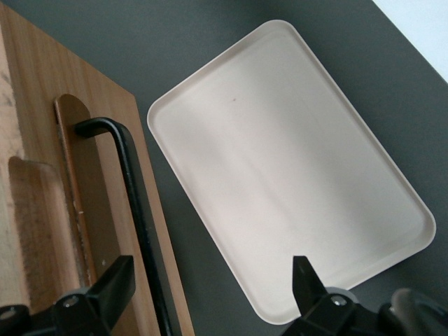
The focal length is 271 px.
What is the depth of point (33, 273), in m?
0.117
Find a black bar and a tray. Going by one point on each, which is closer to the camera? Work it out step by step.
Black bar: pixel (135, 210), depth ≈ 15.5 cm
Tray: pixel (279, 160), depth ≈ 39.8 cm
Compare the depths: 15.5 < 39.8
Closer to the camera: black bar
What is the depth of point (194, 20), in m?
0.441
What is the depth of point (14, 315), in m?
0.090
